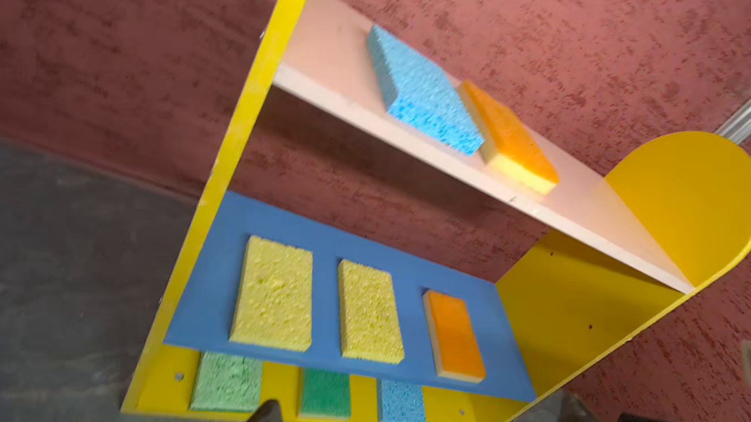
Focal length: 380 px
### Toward which side of the frame must the green sponge @ (228, 375) be moved to get to the orange-faced sponge @ (456, 352)? Pick left or right.
A. right
B. left
A

### Is the yellow sponge @ (512, 153) farther right than the robot hand?
A. Yes
B. No
A

### Relative to where the blue sponge @ (422, 100) is, is the orange-faced sponge @ (456, 352) closer to the lens or farther from it?
A. farther
B. closer
A

